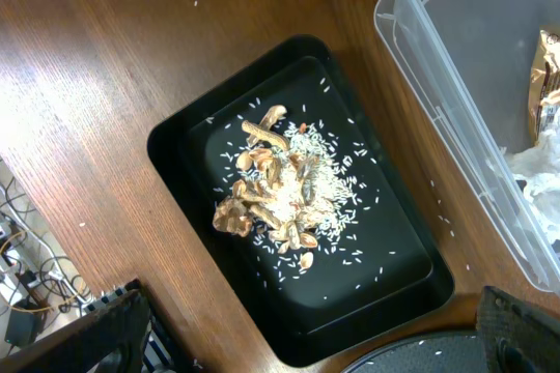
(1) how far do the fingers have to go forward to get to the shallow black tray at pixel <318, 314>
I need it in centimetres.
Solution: 19.5
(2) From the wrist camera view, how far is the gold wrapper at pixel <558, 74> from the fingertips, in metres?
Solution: 0.292
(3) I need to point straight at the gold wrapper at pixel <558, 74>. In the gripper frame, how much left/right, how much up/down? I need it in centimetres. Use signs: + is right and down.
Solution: [19.7, -3.6]
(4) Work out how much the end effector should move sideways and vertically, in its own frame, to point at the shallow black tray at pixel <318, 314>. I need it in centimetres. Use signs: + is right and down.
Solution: [0.3, 21.1]
